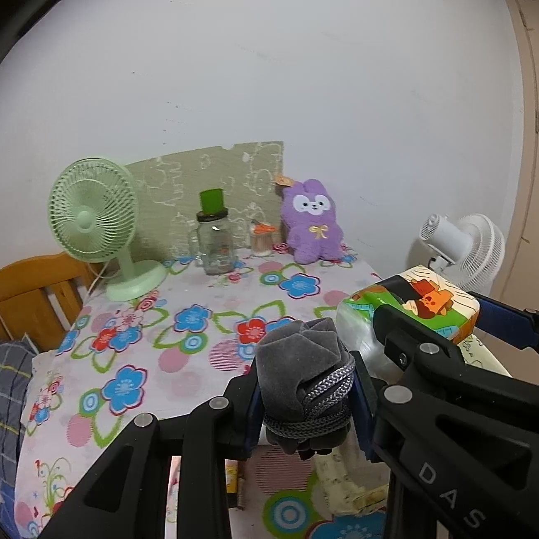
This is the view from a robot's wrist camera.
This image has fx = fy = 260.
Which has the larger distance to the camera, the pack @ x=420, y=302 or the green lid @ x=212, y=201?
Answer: green lid
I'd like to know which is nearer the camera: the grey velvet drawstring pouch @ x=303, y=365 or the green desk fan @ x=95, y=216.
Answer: grey velvet drawstring pouch
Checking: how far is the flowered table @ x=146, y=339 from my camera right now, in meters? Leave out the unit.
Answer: 0.369
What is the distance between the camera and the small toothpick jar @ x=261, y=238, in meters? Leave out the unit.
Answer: 0.599
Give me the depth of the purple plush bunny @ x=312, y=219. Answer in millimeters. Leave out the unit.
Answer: 570
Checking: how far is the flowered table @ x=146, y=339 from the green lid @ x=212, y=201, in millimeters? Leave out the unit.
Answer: 299
